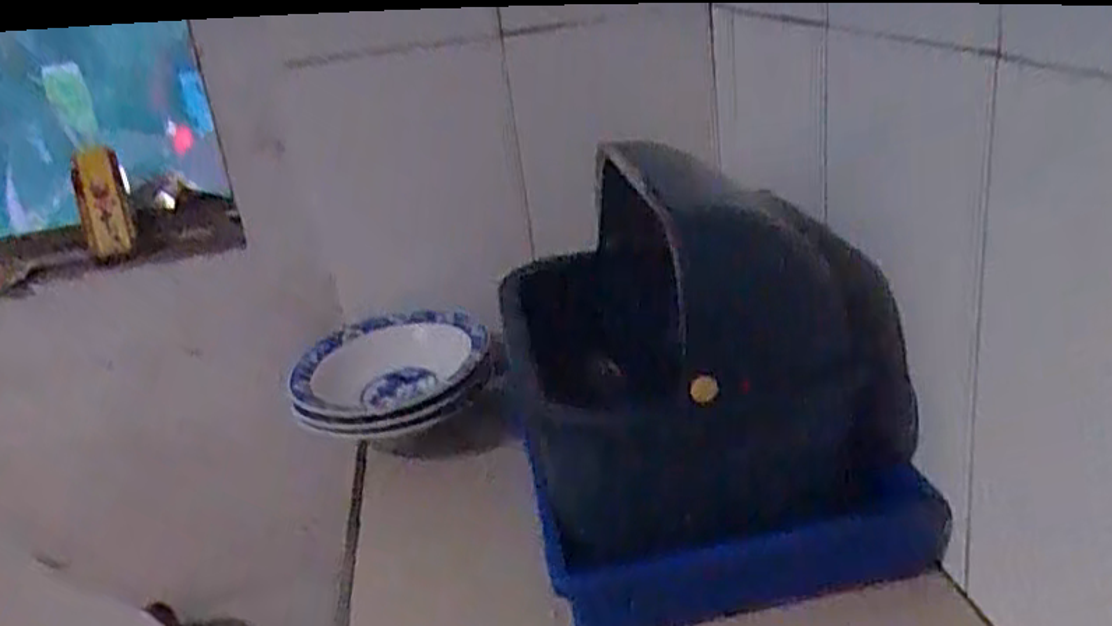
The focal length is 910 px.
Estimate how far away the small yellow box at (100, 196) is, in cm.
113.2
